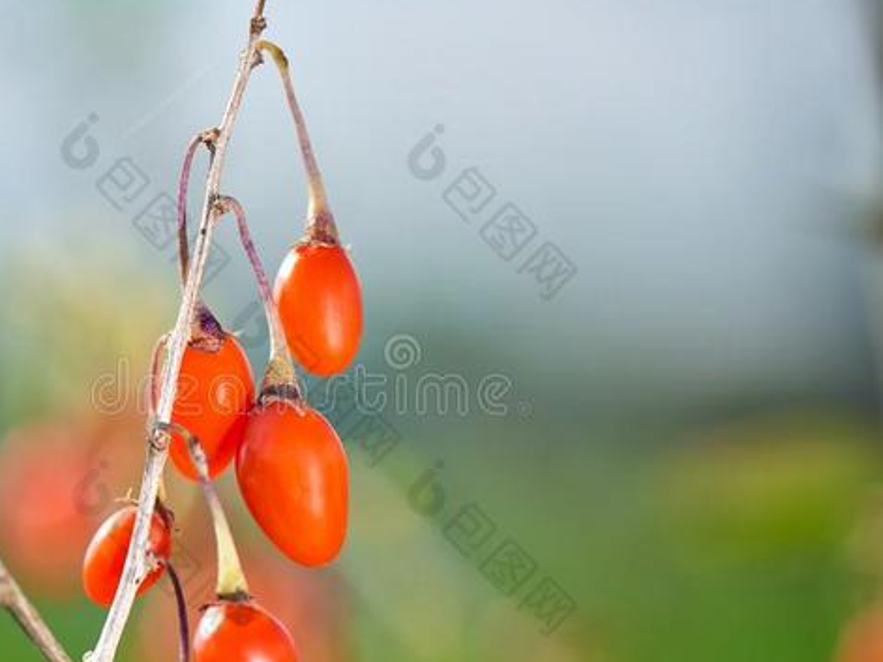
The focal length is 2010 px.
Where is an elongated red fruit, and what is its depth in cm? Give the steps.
Pixel: (295, 481)
Endpoints: (272, 398), (319, 565)
Apparent span = sqrt((319 - 272)**2 + (565 - 398)**2) = 173 px
Real span ~ 1.5 cm
Distance = focal length * real span / apparent span = 2010 * 1.5 / 173 = 17.4 cm
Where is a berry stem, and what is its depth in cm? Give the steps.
Pixel: (310, 164)
Endpoints: (274, 44), (329, 242)
Apparent span = sqrt((329 - 274)**2 + (242 - 44)**2) = 205 px
Real span ~ 2.0 cm
Distance = focal length * real span / apparent span = 2010 * 2.0 / 205 = 19.6 cm
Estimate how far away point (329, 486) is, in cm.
17.9
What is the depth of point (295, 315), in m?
0.189
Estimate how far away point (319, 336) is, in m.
0.187
